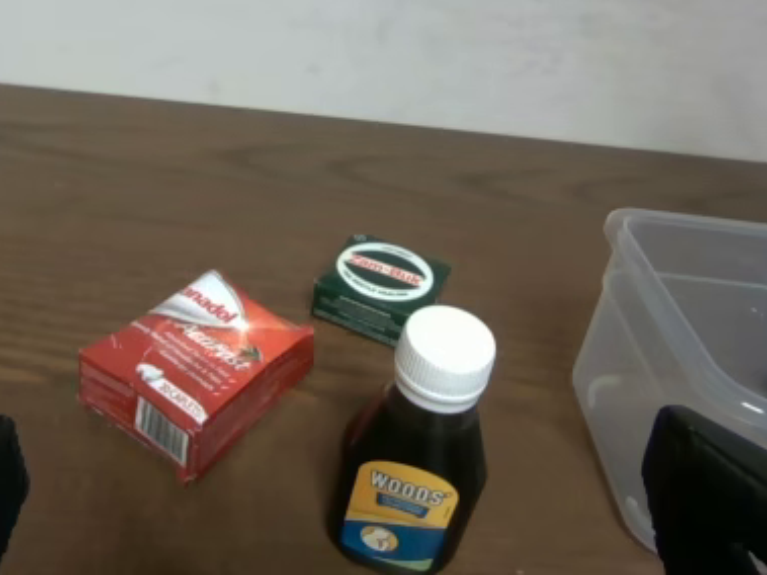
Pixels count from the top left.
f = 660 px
Q: Could you estimate how far the red box at pixel <185, 375> is from the fingertips of the gripper?
A: Estimated at 197 mm.
Q: Does the hand's line of travel pass the white cap at a distance of 30 mm or less? Yes or no?
A: No.
Q: What's the planar correction from the current tool axis to the dark bottle?
A: The move is 31 mm right and 108 mm down.
Q: how much to nudge the hand left or right for the dark green Zam-Buk ointment box at pixel <383, 282>
A: Roughly 36 mm right.
